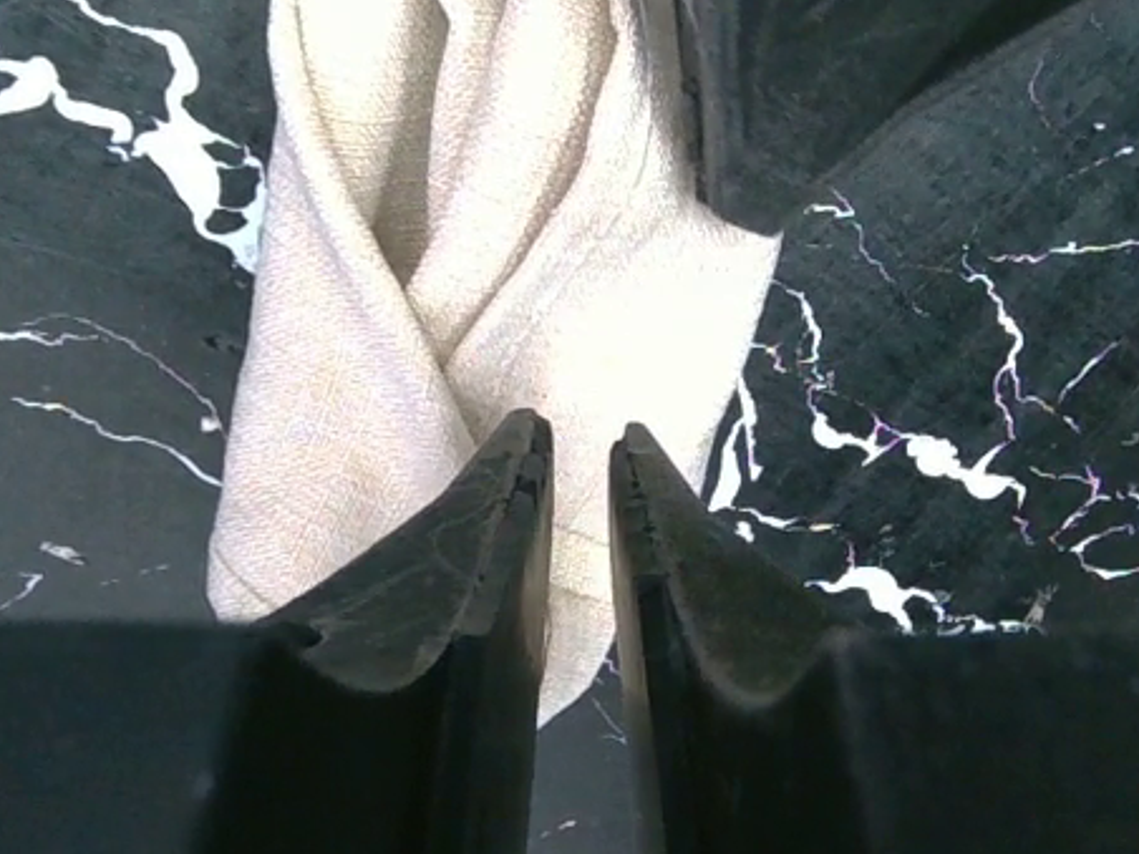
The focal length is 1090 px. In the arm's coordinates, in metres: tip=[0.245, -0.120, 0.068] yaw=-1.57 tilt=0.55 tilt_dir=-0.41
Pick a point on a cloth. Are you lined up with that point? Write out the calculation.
Cloth: pixel (505, 270)
Where the gripper would land: (545, 369)
Offset right in the image ≈ -0.006 m
Offset up in the image ≈ 0.018 m
Image right, in the arm's axes = (cos(yaw), sin(yaw)) = (cos(-1.57), sin(-1.57)) = (0.001, -1.000)
Image up, in the arm's axes = (-sin(yaw), cos(yaw)) = (1.000, 0.001)
Move = offset right × image right + offset up × image up = -0.006 × (0.001, -1.000) + 0.018 × (1.000, 0.001) = (0.018, 0.006) m
Goal = tip + move = (0.245, -0.120) + (0.018, 0.006) = (0.263, -0.114) m
Distance to move = √(0.018² + 0.006²) = 0.019 m
Lined up (within 0.02 m)? 0.019 < 0.02, so yes
